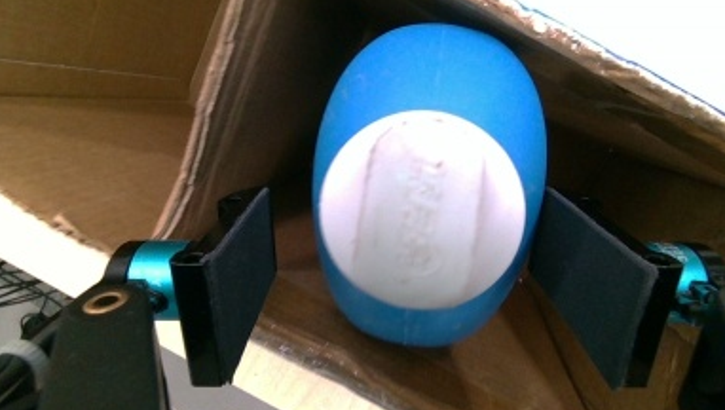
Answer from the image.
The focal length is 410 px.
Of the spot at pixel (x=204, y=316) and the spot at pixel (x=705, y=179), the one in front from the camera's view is the spot at pixel (x=204, y=316).
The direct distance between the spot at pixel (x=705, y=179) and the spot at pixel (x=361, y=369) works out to 0.130 m.
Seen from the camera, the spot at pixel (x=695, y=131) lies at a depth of 0.087 m.
